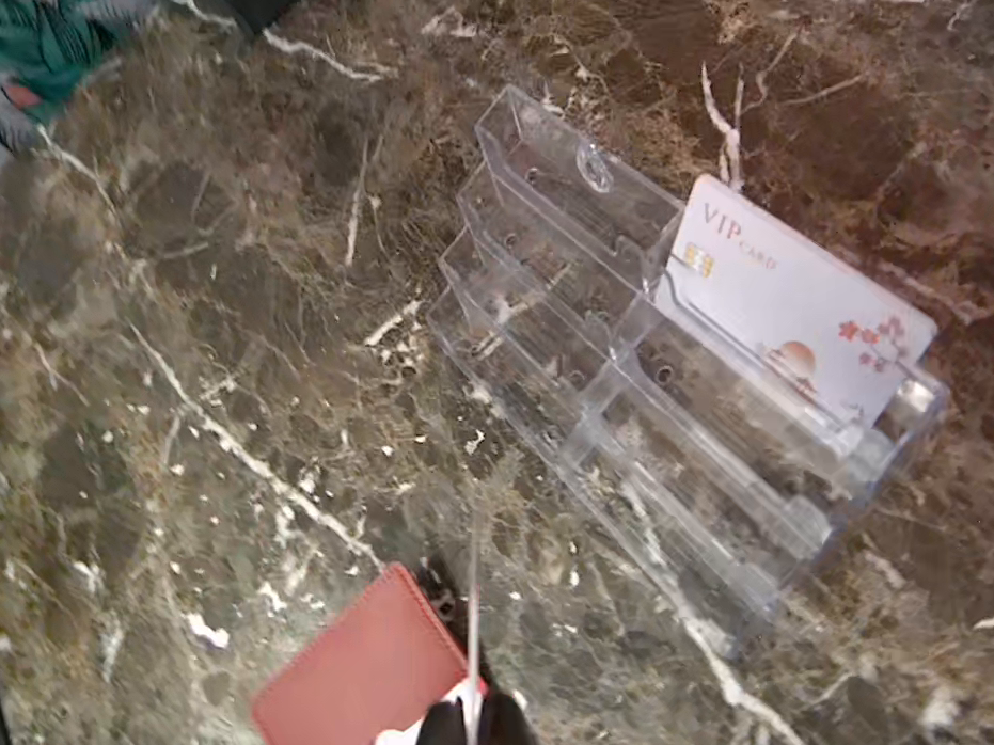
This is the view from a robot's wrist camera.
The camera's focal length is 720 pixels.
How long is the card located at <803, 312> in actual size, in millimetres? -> I make the card located at <803, 312> about 84 mm.
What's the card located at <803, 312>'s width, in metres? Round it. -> Probably around 0.04 m.
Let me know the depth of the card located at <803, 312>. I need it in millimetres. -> It's about 233 mm away.
